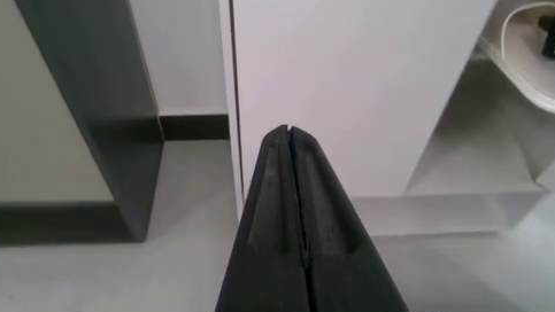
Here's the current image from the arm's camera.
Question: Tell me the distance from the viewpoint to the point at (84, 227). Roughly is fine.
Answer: 63 centimetres

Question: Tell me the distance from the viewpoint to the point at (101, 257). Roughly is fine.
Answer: 62 centimetres

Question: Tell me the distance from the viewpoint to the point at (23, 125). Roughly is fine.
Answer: 42 centimetres

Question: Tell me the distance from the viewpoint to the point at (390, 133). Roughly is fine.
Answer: 47 centimetres

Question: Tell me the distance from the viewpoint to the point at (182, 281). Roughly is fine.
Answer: 60 centimetres

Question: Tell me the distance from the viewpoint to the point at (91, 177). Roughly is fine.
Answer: 50 centimetres

